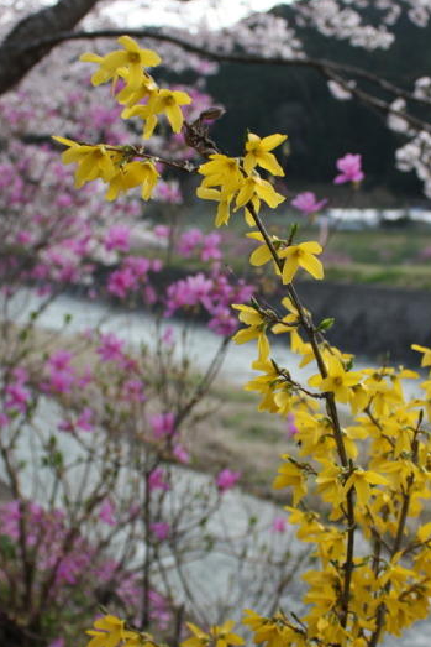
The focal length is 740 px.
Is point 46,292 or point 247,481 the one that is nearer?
point 46,292

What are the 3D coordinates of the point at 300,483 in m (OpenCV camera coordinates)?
(0.13, 0.24, 1.10)

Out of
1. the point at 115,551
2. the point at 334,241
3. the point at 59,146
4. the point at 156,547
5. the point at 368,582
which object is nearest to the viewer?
the point at 368,582

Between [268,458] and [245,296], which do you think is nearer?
[245,296]

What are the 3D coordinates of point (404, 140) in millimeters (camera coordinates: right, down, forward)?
(963, -931, 3738)

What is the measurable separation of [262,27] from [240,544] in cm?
400

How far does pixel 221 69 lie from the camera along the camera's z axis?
25.3m

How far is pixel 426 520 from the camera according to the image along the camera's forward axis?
210 inches

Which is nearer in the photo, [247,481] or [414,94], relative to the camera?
[414,94]

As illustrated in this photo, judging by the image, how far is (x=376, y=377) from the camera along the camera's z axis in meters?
1.28

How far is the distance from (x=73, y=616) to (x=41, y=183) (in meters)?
2.87

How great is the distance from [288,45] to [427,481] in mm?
5423

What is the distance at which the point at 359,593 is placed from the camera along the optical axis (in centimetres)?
112

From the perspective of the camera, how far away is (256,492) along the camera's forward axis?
18.5 ft

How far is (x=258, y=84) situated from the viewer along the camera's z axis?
26.2 metres

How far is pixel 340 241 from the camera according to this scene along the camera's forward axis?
2055 cm

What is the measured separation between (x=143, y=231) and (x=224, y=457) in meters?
2.06

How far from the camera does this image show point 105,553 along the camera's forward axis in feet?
11.8

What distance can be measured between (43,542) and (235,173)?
2632mm

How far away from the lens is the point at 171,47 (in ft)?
20.6

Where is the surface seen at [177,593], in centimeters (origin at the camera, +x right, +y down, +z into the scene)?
(-20, 140, 382)

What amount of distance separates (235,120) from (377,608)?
87.3 feet

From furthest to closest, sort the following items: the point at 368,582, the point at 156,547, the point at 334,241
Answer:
the point at 334,241
the point at 156,547
the point at 368,582
